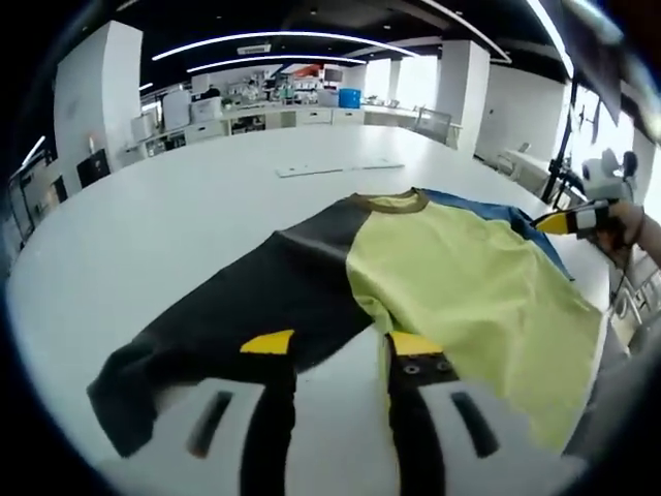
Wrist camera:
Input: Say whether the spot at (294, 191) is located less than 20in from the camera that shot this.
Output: Yes.
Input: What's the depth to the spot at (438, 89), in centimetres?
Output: 348.4cm.
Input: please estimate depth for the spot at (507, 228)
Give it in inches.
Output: 11.0in.
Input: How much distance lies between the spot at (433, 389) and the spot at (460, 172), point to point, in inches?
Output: 24.4in.
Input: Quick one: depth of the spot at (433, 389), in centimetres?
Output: 6.0cm.
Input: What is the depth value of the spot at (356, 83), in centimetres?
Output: 557.2cm.
